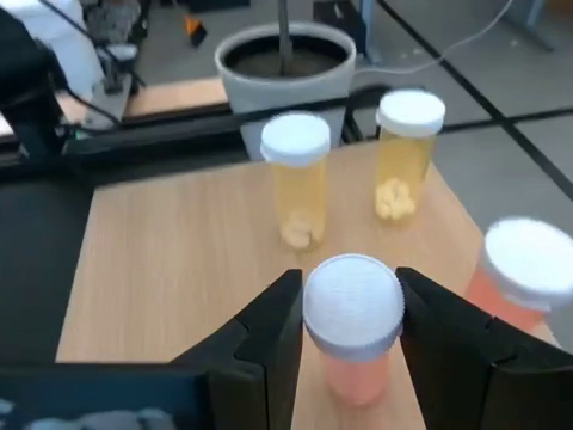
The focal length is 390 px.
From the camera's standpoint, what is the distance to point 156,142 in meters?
0.49

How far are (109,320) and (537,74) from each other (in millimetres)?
2710

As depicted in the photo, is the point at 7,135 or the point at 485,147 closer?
the point at 7,135

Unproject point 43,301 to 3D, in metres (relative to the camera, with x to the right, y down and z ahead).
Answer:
(-0.218, 0.078, 0.358)

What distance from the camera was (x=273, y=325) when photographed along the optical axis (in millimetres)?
70

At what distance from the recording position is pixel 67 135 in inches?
19.22

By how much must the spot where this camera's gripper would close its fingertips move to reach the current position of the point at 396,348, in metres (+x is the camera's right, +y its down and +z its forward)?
(0.027, 0.033, 0.042)

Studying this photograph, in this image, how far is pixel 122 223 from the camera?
209 mm

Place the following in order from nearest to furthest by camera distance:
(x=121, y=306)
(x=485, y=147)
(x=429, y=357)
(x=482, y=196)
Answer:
(x=429, y=357), (x=121, y=306), (x=482, y=196), (x=485, y=147)

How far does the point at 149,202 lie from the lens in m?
0.22

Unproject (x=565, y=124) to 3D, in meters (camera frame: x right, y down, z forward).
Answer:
(1.409, -0.456, 1.858)

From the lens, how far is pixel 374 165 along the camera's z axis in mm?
225

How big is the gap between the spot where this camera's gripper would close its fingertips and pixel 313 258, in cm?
7.5

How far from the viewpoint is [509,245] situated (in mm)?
108

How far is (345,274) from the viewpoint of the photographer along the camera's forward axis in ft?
0.33

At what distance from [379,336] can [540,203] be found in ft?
5.74

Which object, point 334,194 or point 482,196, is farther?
point 482,196

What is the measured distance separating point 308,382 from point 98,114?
0.50 meters

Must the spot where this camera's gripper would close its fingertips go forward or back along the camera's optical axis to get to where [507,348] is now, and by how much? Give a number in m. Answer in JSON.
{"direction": "back", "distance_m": 0.049}

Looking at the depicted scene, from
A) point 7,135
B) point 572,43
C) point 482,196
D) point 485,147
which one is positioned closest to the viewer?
point 7,135

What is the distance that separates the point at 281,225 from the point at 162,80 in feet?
8.29

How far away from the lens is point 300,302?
0.09 meters

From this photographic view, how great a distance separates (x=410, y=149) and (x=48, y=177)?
18.53 inches

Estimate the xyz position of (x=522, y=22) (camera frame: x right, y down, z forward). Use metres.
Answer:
(1.658, -1.357, 2.605)

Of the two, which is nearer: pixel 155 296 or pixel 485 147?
pixel 155 296

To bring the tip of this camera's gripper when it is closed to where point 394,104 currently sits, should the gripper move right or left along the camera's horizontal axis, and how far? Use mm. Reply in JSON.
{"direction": "right", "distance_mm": 28}

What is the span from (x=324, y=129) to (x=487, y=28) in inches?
125.31
